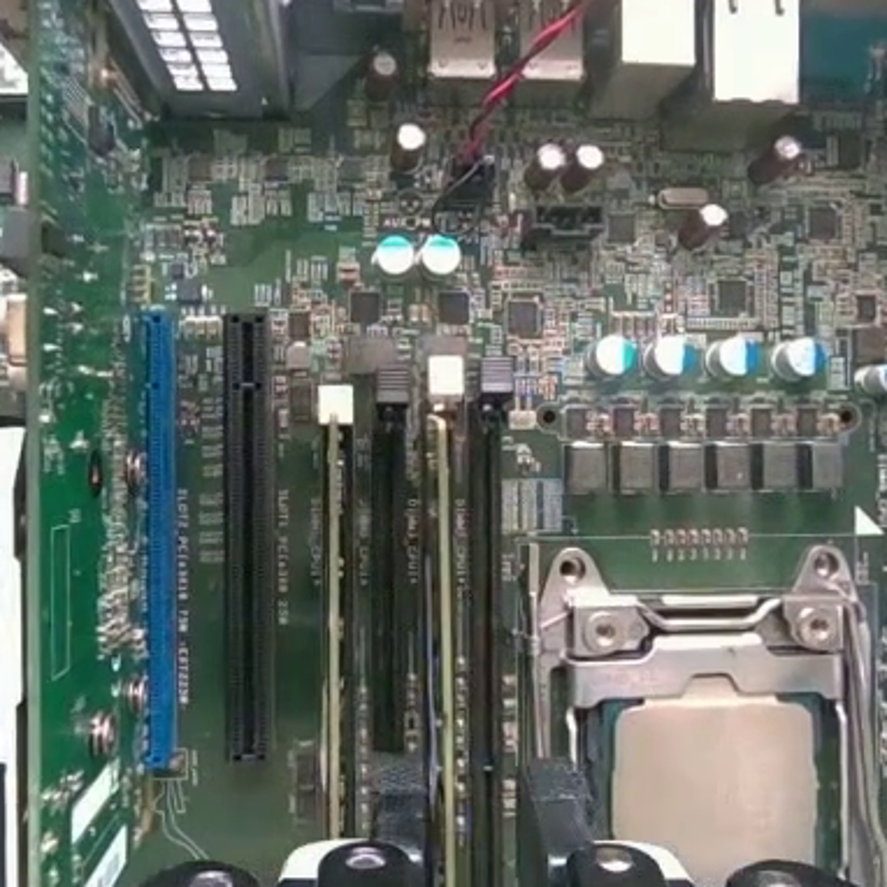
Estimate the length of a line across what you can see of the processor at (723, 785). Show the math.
True size: about 4.4 cm
Edges: (611, 785), (818, 785)
Size in the image = 818 - 611 = 207 px
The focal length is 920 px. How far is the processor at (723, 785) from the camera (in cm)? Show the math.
Distance = focal length * true size / size in the image = 920 * 4.4 / 207 = 19.6 cm
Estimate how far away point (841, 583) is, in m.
0.199
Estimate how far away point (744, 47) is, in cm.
17.0
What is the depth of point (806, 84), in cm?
19.9
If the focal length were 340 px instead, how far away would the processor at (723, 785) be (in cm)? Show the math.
Distance = focal length * true size / size in the image = 340 * 4.4 / 207 = 7.2 cm
